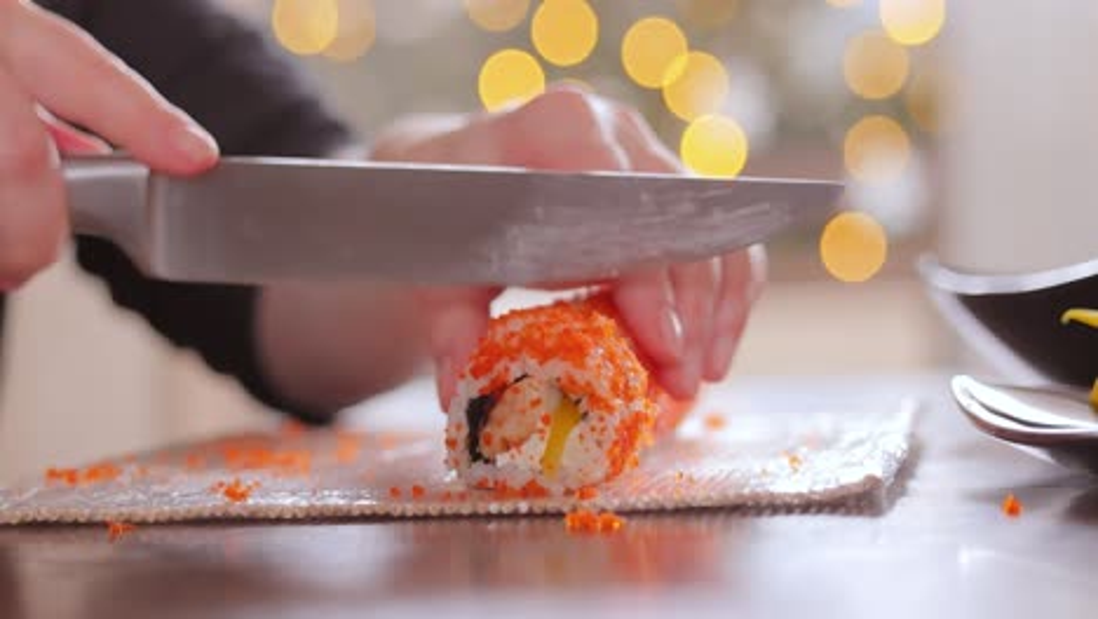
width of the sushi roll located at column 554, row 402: 5.0 centimeters.
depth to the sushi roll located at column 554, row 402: 62.6 centimeters.
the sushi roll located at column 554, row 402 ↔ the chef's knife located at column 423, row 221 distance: 8.5 centimeters.
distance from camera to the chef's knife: 68.3 centimeters.
